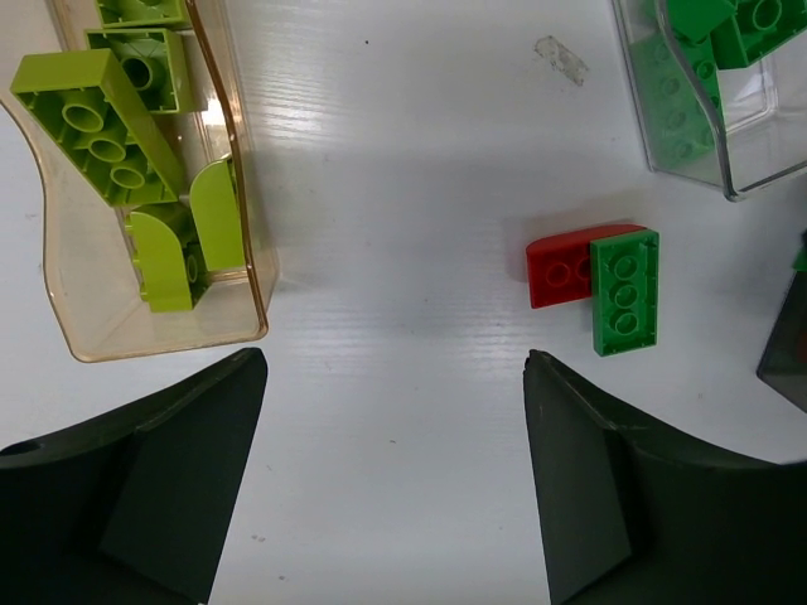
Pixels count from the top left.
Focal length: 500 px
1. Looking at this photo's reflection in a mirror, which side of the picture is the red brick at pixel (x=557, y=267) on, left or right?
A: right
B: left
B
2. Is a leftward sweep from the image centre the one that risks meeting the red brick at pixel (x=557, y=267)?
A: yes
B: no
B
